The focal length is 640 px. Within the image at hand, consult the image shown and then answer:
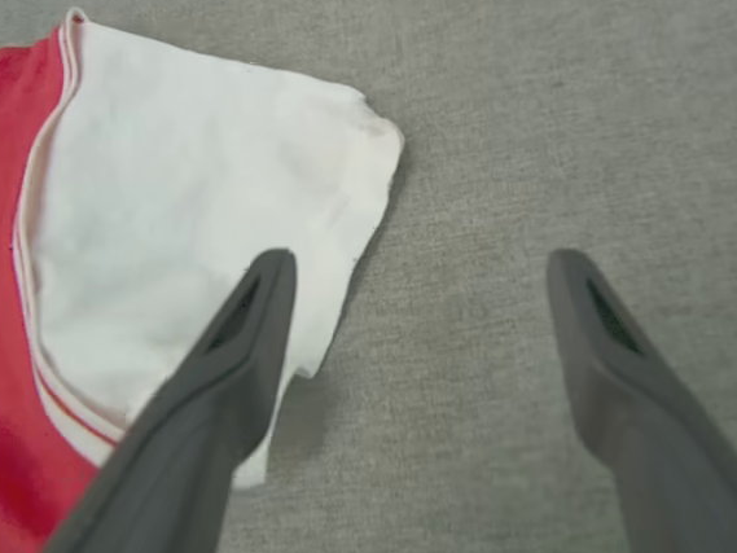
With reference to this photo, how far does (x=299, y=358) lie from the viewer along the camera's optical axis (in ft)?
0.568

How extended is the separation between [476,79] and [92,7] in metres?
0.160

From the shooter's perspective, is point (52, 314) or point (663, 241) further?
point (52, 314)

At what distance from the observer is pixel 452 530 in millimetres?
155

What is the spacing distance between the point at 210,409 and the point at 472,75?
0.139 metres

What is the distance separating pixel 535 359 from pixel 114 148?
0.139 m

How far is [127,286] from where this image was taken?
180 mm

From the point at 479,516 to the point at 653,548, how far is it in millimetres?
88

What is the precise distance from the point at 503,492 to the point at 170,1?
204 millimetres

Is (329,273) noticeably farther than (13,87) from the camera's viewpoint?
No

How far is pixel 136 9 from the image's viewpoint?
0.238 meters

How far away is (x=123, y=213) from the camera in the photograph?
0.623 ft

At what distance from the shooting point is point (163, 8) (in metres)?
0.234

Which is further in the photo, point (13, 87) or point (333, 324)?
point (13, 87)

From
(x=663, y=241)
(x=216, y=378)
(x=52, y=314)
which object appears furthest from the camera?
(x=52, y=314)

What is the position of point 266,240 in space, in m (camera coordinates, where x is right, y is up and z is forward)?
(-0.029, 0.011, 0.180)

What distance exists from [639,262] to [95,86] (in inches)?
6.81

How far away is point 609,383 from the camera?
0.081 m

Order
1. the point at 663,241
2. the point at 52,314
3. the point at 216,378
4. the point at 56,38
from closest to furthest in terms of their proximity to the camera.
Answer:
1. the point at 216,378
2. the point at 663,241
3. the point at 52,314
4. the point at 56,38

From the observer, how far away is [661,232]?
15.6 centimetres

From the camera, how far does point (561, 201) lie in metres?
0.166

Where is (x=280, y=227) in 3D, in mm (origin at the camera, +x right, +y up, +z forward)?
(-25, 14, 181)

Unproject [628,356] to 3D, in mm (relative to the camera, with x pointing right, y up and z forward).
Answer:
(34, -11, 82)
